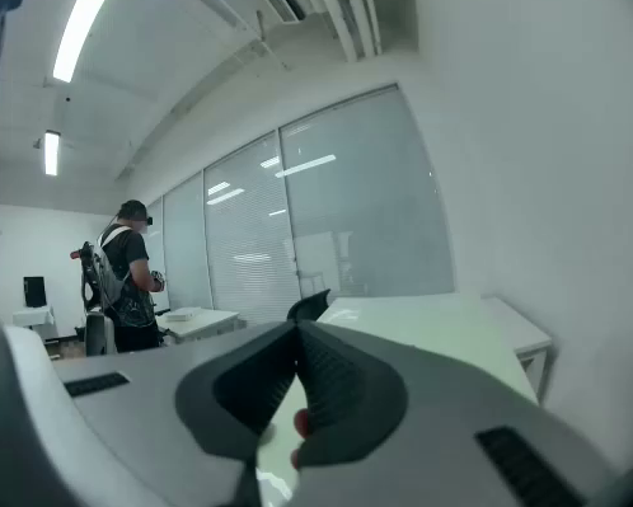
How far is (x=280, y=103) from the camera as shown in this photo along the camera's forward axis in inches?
56.43

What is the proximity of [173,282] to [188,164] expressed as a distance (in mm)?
1623

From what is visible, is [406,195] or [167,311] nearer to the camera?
[406,195]

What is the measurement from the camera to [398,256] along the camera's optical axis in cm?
120.9

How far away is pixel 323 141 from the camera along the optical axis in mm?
1331

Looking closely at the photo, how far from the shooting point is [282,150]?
1471 mm

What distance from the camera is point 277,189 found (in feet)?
4.97

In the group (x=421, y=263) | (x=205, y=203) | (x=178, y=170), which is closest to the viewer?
(x=421, y=263)

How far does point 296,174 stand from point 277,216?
37.9cm

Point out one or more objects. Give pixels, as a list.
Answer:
- person (127,276)

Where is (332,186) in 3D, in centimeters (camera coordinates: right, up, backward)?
(12.1, 48.8, -133.7)

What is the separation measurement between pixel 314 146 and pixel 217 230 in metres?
1.27

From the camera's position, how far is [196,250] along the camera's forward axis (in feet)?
6.48

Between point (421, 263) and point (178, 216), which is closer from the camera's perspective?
point (421, 263)

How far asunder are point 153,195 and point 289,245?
9.179 feet

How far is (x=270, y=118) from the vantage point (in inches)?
58.38

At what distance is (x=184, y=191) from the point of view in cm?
204.4

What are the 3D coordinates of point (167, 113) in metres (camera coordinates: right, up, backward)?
(-2.080, 1.906, -1.763)
